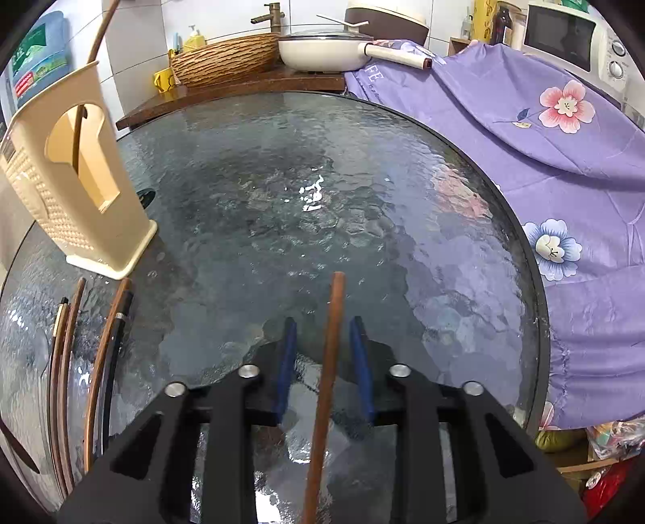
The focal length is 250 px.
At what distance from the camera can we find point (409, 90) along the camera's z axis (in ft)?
1.597

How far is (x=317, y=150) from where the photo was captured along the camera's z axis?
253 mm

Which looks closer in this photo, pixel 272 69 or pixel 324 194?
pixel 324 194

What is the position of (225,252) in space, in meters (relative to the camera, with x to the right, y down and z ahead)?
(-0.069, -0.006, 0.167)

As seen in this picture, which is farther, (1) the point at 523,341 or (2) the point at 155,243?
(2) the point at 155,243

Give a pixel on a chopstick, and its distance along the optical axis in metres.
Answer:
[329, 363], 0.116 metres

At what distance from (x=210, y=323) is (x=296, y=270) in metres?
0.063

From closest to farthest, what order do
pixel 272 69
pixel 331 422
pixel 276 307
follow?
pixel 331 422 → pixel 276 307 → pixel 272 69

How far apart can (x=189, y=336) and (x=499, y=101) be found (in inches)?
29.60

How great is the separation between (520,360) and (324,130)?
316mm

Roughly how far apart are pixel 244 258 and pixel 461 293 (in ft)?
0.484

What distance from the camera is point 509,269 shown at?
0.155 meters

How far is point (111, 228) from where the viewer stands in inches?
5.15

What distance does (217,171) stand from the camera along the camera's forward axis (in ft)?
0.772

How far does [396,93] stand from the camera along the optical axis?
19.92 inches

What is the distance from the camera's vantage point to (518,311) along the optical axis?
5.24 inches

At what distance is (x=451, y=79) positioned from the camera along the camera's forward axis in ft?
1.408

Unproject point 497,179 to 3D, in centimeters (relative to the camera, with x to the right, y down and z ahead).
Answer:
(36.4, -16.9, 40.2)
